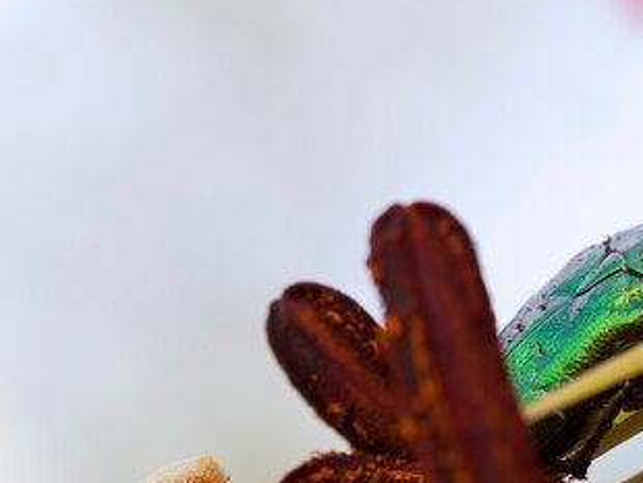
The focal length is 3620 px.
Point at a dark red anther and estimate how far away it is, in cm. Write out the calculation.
Pixel: (337, 363)
Opposite edges: (291, 287), (393, 452)
Size in pixels = √((393 − 291)² + (452 − 287)²) = 194 px
Real size ≈ 1.0 cm
Depth = focal length × real size ÷ size in pixels = 3620 × 1.0 ÷ 194 = 18.7 cm
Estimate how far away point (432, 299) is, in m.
0.17
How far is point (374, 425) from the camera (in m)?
0.19
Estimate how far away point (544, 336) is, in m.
0.20
